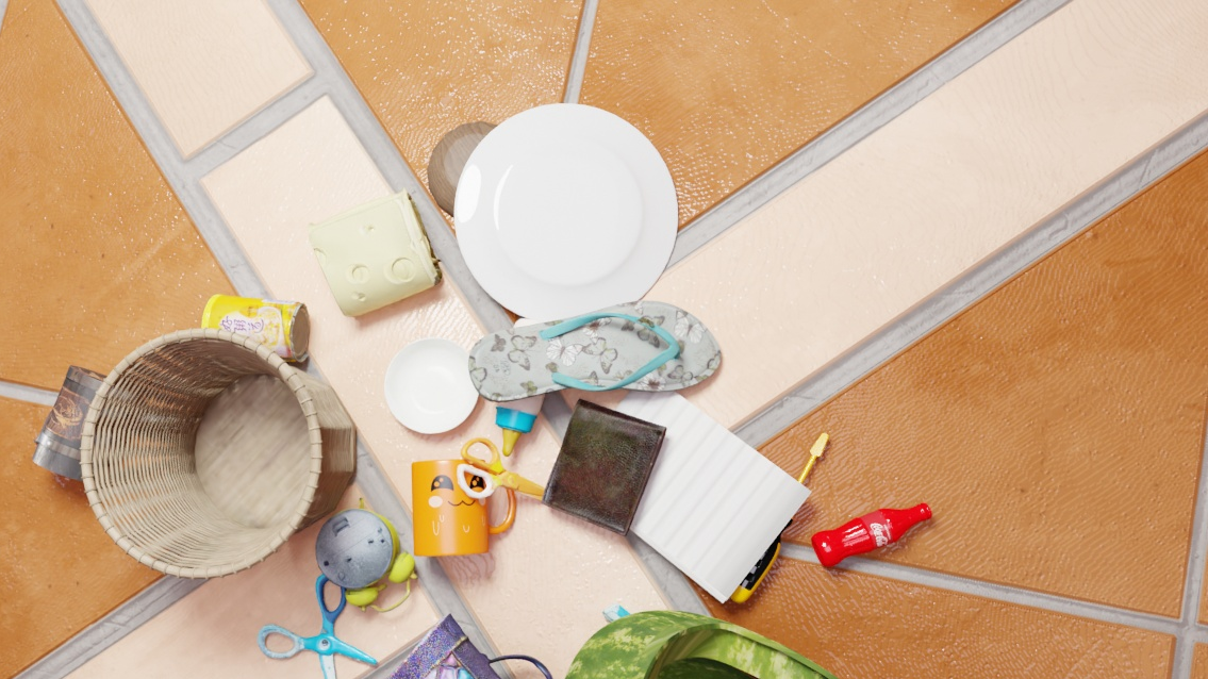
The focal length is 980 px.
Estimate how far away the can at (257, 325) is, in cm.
106.3
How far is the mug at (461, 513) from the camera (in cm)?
101.9
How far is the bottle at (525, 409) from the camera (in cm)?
103.3
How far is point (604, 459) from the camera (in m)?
0.995
